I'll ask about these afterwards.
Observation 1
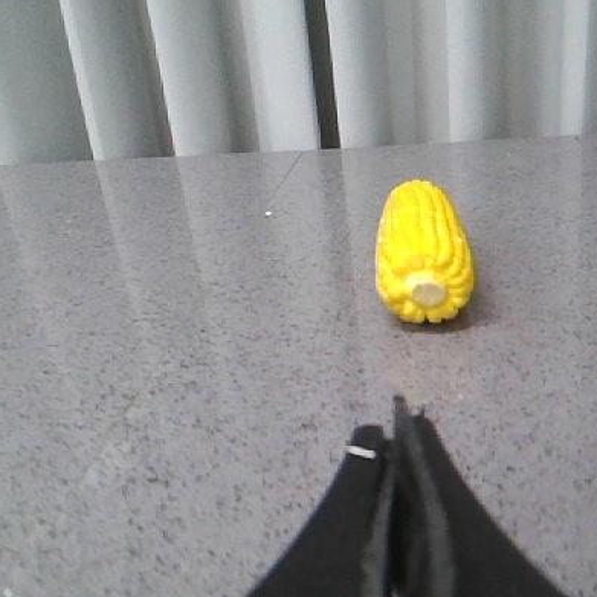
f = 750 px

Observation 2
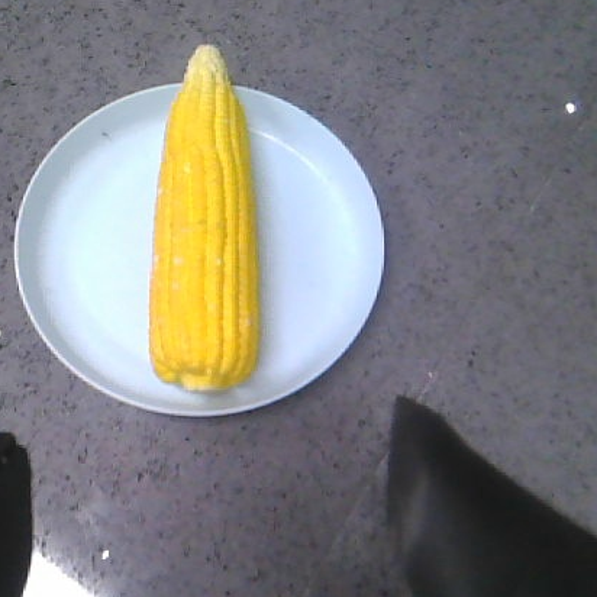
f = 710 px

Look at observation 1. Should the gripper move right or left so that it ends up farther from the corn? Left.
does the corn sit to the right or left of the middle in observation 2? Left.
